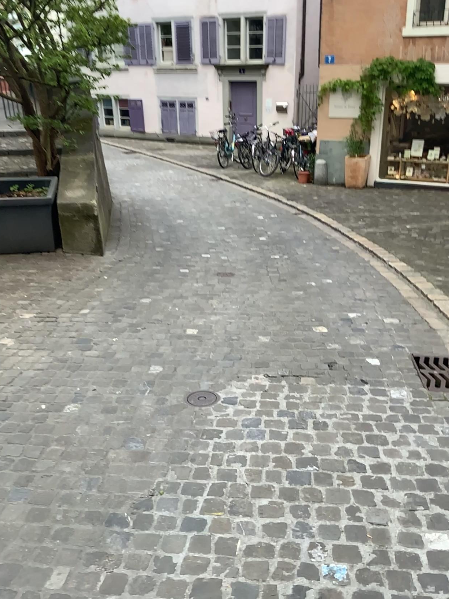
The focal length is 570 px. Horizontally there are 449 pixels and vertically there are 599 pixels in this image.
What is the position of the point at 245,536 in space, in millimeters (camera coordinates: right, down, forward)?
(72, 843, 2084)

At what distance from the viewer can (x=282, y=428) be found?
9.11 ft

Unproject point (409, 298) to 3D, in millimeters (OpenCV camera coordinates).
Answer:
(1510, -10, 4698)

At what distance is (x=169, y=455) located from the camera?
2577 mm

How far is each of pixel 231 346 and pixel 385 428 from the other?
128 cm

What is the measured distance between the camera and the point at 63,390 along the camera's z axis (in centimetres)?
319

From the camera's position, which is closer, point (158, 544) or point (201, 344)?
point (158, 544)

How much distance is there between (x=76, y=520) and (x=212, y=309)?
2455 mm

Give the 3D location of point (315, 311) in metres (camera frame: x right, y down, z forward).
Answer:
(0.69, 0.09, 4.39)

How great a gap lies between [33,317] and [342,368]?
2.31m

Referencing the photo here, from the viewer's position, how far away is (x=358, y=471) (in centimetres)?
243

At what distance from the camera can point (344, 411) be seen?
115 inches

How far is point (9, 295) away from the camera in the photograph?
480 cm

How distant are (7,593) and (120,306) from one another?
2802 mm

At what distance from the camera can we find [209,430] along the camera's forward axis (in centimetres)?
277

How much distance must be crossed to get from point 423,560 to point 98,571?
1086 mm

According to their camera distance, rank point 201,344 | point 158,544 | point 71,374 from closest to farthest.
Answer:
1. point 158,544
2. point 71,374
3. point 201,344

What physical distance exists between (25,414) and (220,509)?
1241mm

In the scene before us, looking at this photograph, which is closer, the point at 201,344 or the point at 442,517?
the point at 442,517

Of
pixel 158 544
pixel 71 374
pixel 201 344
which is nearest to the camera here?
pixel 158 544

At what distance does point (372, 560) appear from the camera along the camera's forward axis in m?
1.97

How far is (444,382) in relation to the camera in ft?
10.6
